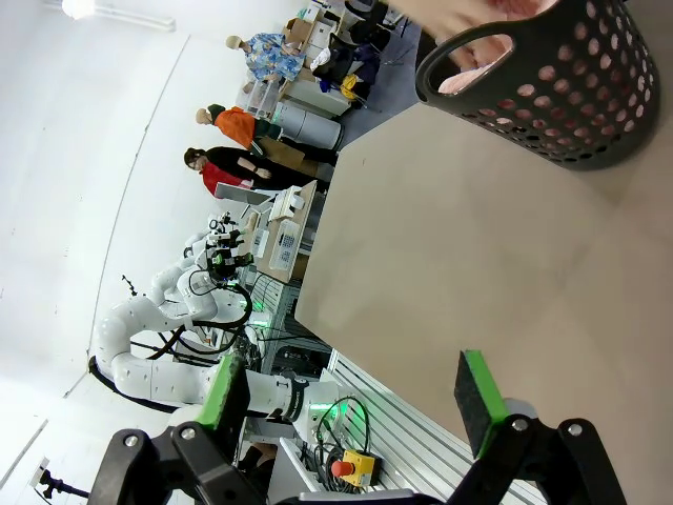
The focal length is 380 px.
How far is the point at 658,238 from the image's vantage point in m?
0.266

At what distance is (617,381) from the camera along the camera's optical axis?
272 mm

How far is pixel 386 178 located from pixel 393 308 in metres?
0.334

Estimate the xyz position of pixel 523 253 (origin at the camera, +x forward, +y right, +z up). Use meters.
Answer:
(0.435, 0.229, 0.008)

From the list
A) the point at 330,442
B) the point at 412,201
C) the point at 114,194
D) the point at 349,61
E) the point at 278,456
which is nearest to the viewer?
the point at 412,201

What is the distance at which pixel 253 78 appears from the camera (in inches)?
153.48

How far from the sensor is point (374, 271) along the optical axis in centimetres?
79.5

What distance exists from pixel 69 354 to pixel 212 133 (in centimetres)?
312.0

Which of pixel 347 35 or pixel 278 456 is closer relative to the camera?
pixel 278 456

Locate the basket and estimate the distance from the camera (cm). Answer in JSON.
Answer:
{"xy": [556, 84], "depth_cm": 24.0}

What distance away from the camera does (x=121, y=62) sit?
3.504 m

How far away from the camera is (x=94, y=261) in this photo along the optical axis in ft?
12.126

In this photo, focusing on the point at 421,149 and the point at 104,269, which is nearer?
the point at 421,149

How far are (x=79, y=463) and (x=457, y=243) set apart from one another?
357.0 cm

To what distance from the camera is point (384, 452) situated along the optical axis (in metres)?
0.798

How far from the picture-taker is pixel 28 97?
10.251 ft

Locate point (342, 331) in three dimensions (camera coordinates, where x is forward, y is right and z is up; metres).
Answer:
(0.859, 0.009, -0.164)

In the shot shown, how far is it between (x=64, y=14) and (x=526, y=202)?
5.423 metres
